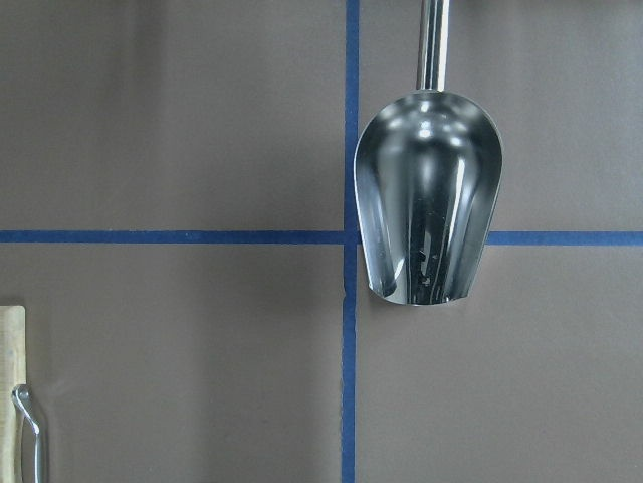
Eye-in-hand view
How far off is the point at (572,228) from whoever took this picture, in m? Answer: About 0.337 m
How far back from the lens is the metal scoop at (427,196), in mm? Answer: About 313 mm
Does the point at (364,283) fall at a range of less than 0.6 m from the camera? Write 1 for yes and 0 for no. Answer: 1
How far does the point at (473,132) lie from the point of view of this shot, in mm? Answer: About 298 mm
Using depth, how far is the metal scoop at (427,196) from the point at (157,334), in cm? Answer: About 23.0 cm
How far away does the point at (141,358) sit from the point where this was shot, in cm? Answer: About 36.3 cm
